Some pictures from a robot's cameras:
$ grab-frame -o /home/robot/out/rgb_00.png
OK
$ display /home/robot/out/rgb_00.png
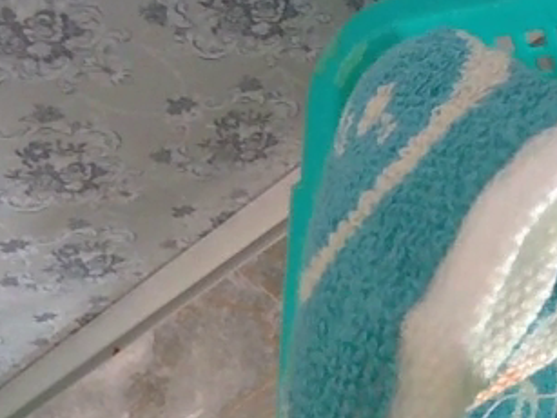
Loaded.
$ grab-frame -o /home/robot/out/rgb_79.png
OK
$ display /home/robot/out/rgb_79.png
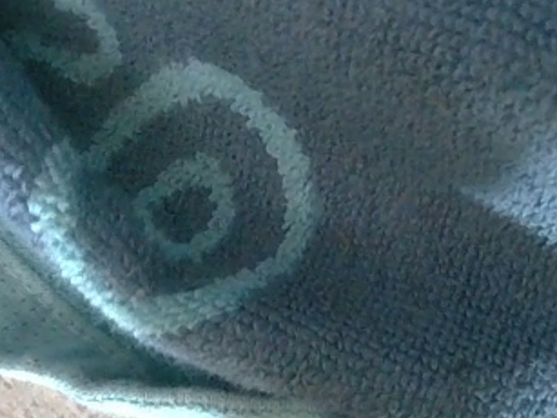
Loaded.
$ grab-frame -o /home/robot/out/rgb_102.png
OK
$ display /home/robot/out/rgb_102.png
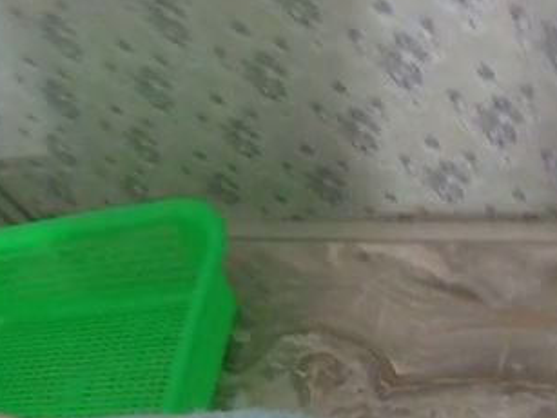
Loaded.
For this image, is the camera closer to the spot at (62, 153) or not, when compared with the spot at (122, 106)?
No
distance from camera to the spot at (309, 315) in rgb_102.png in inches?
Roughly 23.9 inches
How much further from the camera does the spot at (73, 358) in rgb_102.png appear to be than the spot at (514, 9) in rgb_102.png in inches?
Roughly 9.7 inches
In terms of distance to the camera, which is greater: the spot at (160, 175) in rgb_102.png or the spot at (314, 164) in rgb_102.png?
The spot at (160, 175) in rgb_102.png
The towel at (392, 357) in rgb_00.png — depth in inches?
Roughly 2.5 inches
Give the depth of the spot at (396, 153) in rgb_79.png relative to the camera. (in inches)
Roughly 3.5 inches
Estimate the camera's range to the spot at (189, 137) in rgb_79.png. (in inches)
Roughly 3.9 inches
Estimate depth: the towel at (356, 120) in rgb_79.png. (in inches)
Roughly 3.6 inches
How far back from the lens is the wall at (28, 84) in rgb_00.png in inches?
Roughly 10.9 inches
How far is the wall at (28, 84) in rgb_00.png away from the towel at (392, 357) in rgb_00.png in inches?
Roughly 9.7 inches
